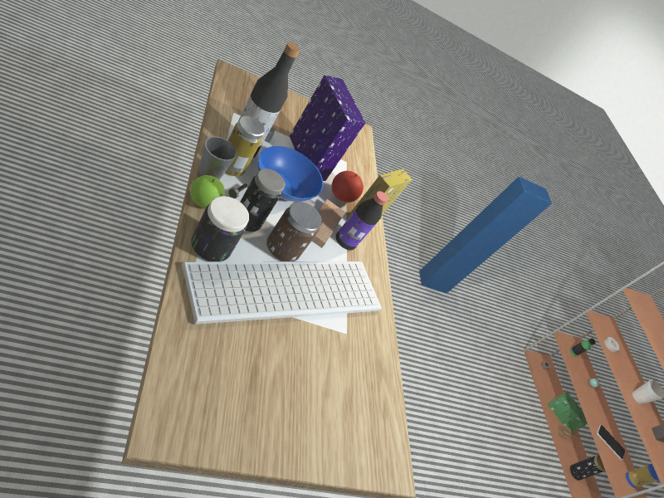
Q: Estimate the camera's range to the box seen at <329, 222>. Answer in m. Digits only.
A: 1.25
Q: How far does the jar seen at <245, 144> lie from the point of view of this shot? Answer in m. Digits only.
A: 1.14
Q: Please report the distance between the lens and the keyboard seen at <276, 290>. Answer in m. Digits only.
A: 1.06
